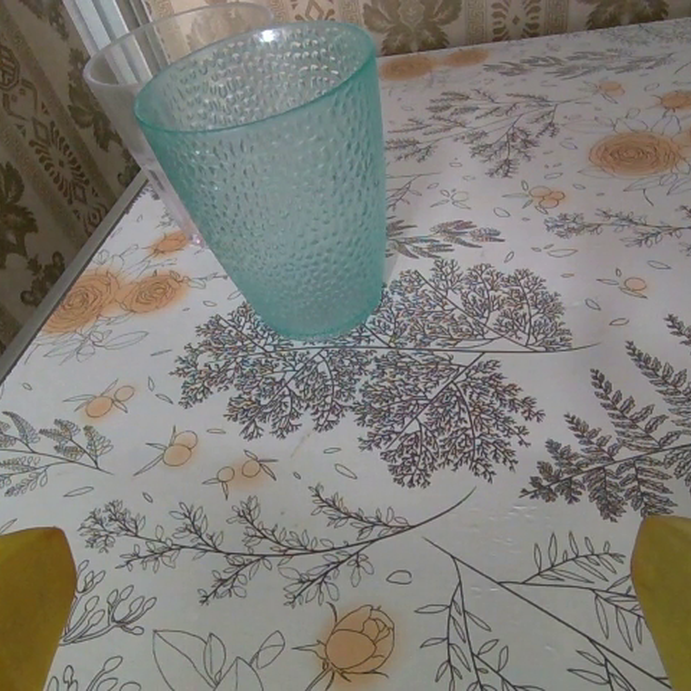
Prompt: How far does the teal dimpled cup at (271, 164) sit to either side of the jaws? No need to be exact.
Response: Roughly 2 cm left.

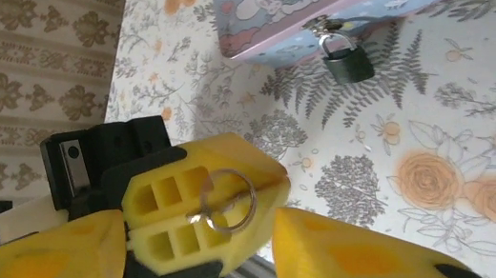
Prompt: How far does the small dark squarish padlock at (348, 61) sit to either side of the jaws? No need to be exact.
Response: Roughly 12 cm right.

